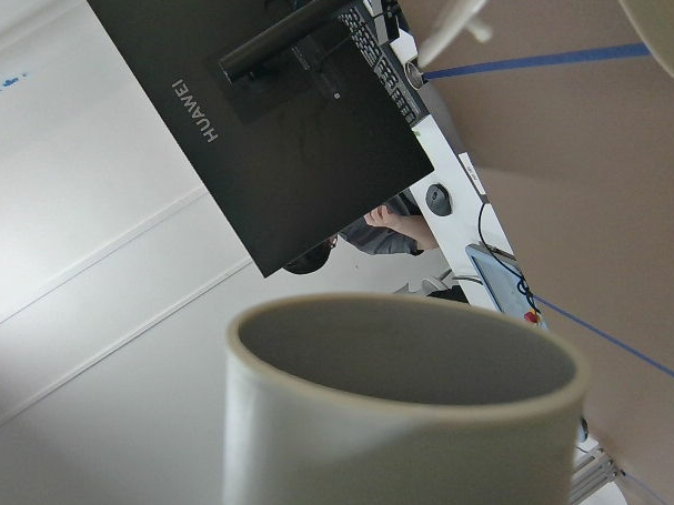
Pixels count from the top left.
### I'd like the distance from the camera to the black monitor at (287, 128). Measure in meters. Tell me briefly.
That's 0.79 m.

